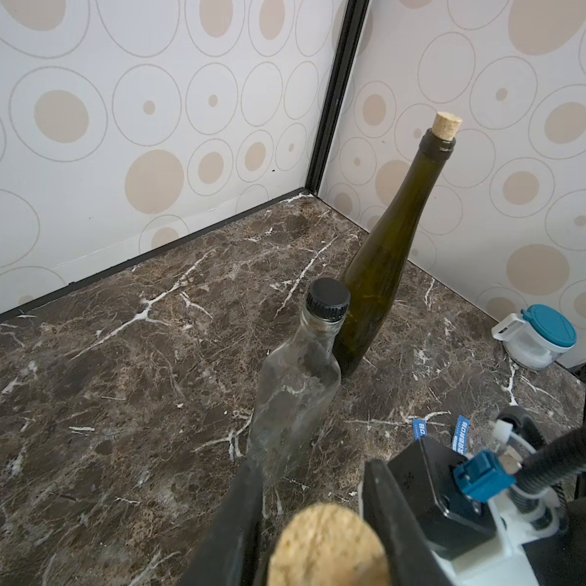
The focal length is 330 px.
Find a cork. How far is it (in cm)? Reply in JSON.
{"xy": [328, 550], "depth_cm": 6.3}
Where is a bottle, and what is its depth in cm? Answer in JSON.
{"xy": [299, 377], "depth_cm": 25.1}
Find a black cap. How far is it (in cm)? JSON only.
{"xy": [328, 296], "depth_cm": 21.0}
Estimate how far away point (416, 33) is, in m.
0.615
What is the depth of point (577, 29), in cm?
48.6
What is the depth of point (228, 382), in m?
0.447
